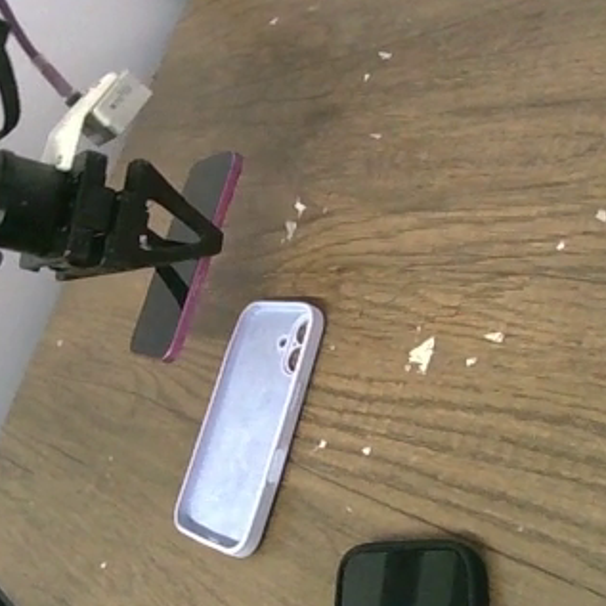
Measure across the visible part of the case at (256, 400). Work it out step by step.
Actual size ~ 15.4 cm
Edges: (211, 545), (288, 300)
Size in pixels = sqrt((288 - 211)**2 + (545 - 300)**2) = 257 px
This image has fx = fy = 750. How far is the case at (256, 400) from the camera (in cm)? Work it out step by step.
Distance from the camera = focal length * actual size / size in pixels = 750 * 15.4 / 257 = 44.9 cm
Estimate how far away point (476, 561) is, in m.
0.311
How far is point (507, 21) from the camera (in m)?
0.448
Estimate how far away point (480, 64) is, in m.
0.450
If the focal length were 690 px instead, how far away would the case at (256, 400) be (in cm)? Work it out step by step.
Distance from the camera = focal length * actual size / size in pixels = 690 * 15.4 / 257 = 41.3 cm
